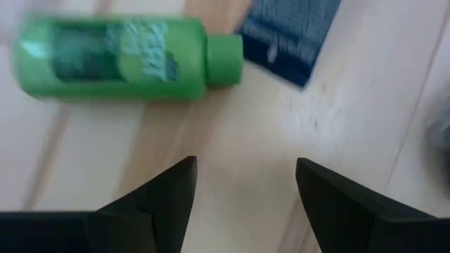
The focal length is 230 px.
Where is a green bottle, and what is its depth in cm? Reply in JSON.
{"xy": [144, 57], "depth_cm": 9.7}
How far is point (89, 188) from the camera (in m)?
0.124
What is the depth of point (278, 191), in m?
0.122
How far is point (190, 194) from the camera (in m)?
0.094
